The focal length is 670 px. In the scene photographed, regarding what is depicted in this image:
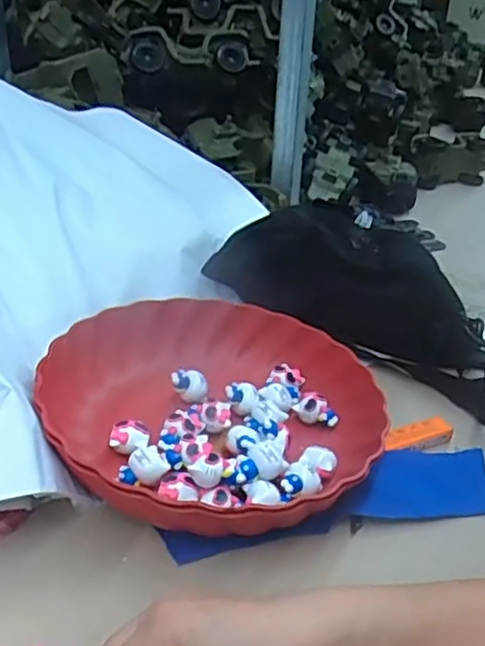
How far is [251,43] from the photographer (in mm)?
1040

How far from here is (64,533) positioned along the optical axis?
1.415 ft

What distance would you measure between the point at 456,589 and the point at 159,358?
1.010 feet

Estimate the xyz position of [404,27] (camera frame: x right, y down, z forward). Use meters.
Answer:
(0.341, -0.610, 1.422)

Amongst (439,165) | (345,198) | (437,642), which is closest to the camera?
(437,642)

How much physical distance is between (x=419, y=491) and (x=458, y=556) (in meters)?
0.055

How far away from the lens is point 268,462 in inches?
17.36

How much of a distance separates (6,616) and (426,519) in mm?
273

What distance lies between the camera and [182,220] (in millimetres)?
719

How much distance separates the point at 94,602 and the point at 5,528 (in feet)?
0.265

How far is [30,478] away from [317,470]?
7.42 inches

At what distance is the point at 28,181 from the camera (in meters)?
0.643

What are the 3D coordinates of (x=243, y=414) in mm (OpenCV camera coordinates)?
(2, 72, 524)

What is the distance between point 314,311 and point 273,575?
0.322m

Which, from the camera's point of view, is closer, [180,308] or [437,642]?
[437,642]

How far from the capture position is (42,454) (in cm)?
41.6

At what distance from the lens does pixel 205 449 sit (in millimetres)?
463

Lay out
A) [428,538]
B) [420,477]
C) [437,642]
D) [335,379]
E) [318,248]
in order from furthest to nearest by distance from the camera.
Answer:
[318,248] > [335,379] > [420,477] > [428,538] > [437,642]

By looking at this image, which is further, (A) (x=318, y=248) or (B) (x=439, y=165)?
(B) (x=439, y=165)

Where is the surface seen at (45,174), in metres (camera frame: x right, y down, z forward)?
(-0.184, -0.139, 0.668)

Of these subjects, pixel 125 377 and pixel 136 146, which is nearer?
pixel 125 377

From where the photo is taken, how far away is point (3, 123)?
68.9 centimetres

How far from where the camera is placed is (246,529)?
0.405m
